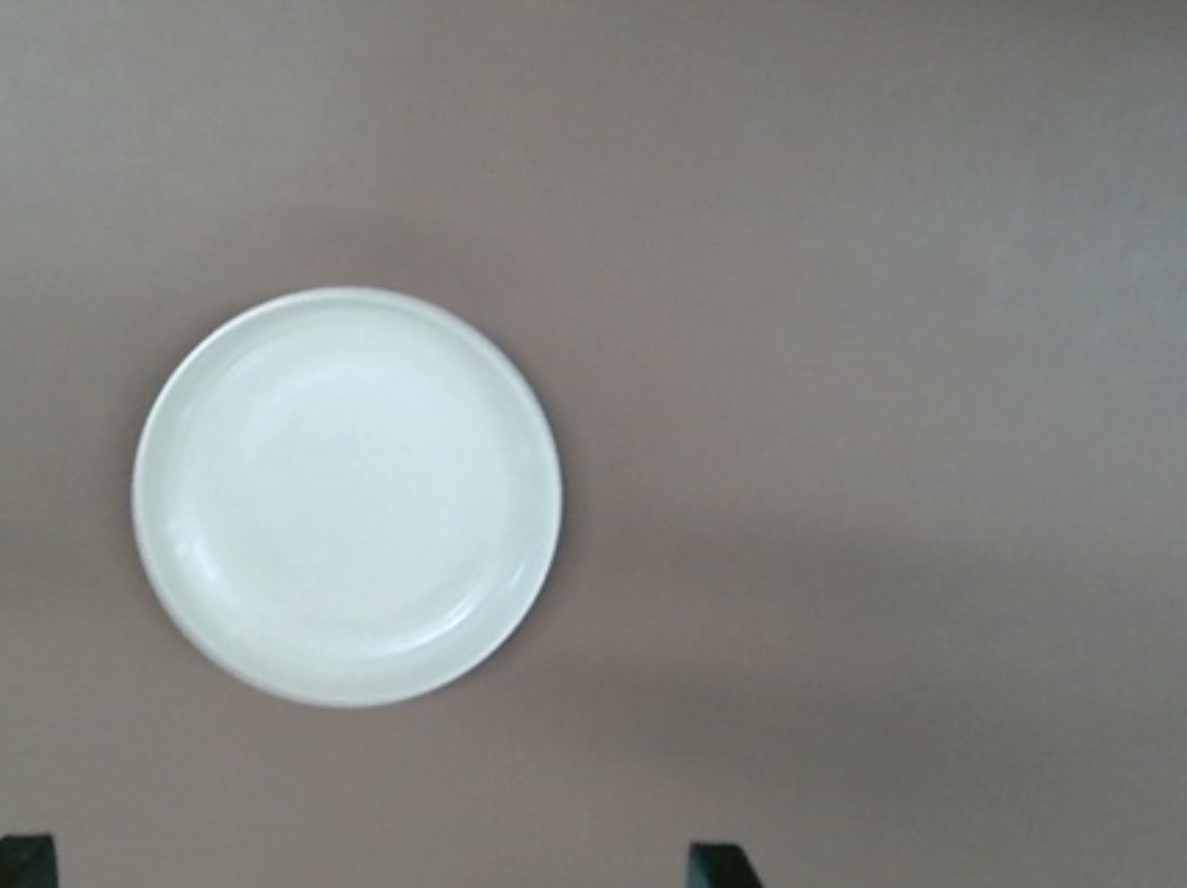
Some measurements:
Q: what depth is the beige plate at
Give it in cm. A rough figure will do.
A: approx. 52 cm
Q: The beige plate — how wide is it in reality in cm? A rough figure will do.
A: approx. 20 cm
